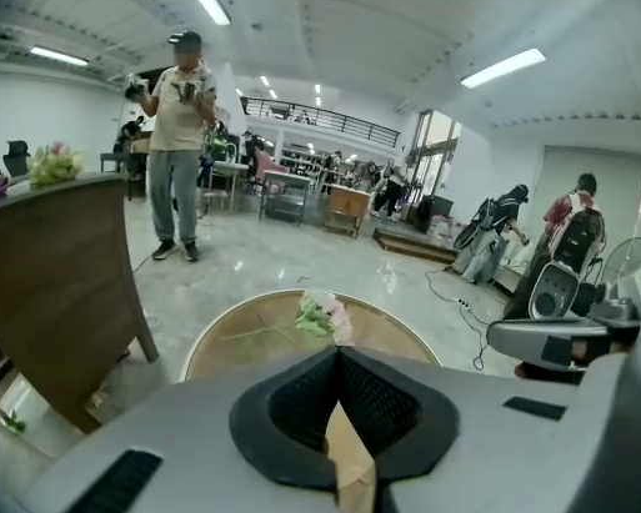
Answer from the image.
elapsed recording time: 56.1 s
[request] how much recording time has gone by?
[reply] 56.1 seconds have gone by.
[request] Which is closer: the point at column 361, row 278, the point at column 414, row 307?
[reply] the point at column 414, row 307
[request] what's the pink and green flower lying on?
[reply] a round tabletop
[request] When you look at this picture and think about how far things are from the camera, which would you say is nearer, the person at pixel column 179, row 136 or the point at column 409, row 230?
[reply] the person at pixel column 179, row 136
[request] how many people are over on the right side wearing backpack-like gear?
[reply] there are two of them.
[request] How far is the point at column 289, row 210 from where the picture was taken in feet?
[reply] 10.0 feet
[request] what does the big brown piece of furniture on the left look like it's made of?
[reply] it looks like it's made of wood.
